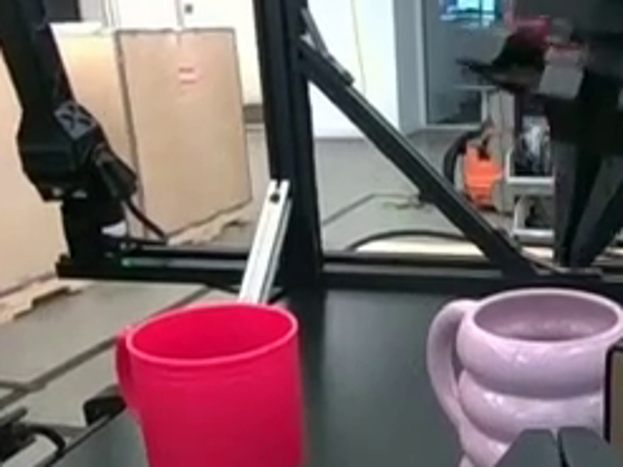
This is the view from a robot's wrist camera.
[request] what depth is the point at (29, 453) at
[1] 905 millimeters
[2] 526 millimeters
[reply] [2] 526 millimeters
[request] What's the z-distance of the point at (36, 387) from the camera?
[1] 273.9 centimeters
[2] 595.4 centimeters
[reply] [1] 273.9 centimeters
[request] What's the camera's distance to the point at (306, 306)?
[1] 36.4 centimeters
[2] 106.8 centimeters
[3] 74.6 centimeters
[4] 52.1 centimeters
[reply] [3] 74.6 centimeters
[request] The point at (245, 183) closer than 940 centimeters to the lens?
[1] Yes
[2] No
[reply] [1] Yes
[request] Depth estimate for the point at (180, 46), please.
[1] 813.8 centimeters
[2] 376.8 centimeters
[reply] [2] 376.8 centimeters
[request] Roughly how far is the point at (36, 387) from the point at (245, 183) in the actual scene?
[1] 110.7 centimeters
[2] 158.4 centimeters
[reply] [2] 158.4 centimeters
